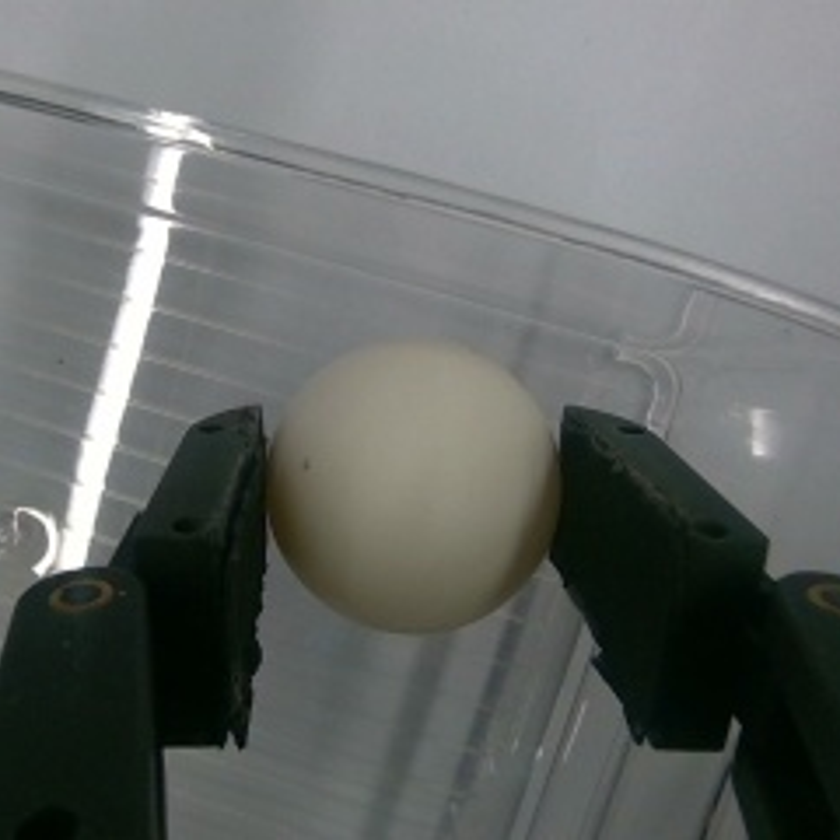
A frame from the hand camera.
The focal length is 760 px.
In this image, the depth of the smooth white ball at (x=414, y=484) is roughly 8.8 cm.
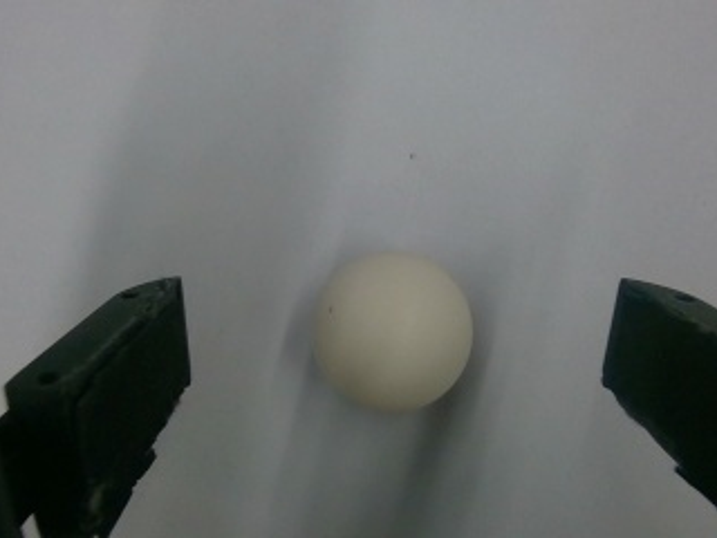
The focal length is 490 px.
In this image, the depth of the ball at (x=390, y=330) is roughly 10.4 cm.
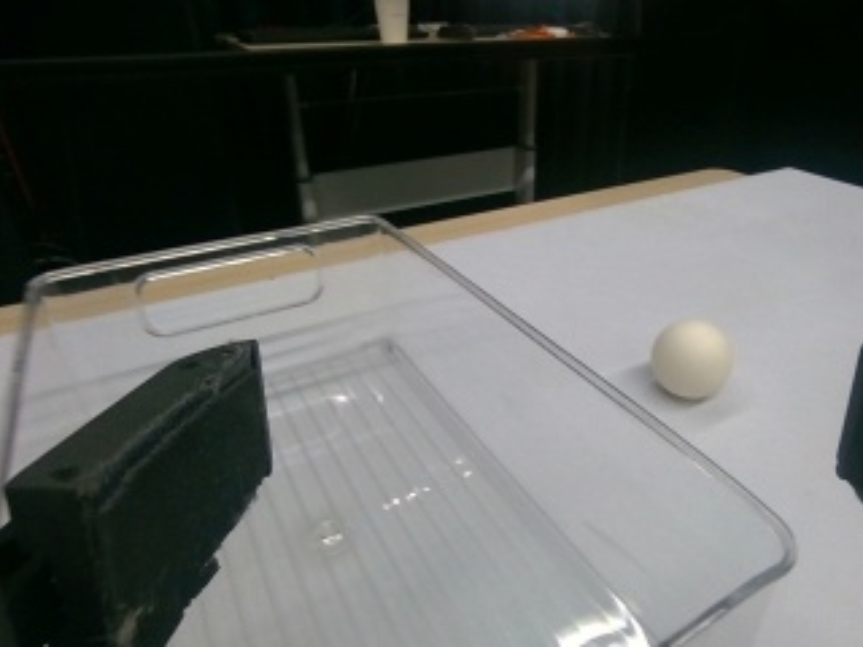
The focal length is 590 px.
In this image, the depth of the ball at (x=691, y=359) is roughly 28.2 cm.
